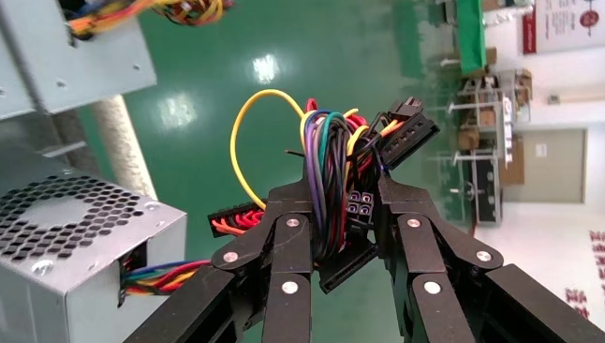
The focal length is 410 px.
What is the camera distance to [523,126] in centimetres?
700.7

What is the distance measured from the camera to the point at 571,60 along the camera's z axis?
638.4 centimetres

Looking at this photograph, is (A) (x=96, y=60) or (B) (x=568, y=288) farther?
(B) (x=568, y=288)

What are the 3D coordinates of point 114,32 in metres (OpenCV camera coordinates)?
(-0.119, -0.088, 0.261)

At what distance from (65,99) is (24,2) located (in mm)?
52

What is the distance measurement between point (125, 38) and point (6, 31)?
0.226 feet

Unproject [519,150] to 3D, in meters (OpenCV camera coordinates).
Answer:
(3.945, -0.382, 7.258)

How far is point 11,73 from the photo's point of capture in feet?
0.704

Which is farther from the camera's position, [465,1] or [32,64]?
[465,1]

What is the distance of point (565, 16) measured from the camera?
613.6 cm

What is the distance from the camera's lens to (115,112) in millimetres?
365

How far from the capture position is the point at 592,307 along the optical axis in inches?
224.36

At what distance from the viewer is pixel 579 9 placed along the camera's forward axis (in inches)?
236.83

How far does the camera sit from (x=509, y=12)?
5522mm

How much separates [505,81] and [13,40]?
7.497 meters

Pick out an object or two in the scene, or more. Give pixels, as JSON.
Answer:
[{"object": "power supply", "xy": [39, 265]}]

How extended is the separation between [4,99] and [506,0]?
622.5 centimetres

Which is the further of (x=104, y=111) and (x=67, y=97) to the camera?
(x=104, y=111)
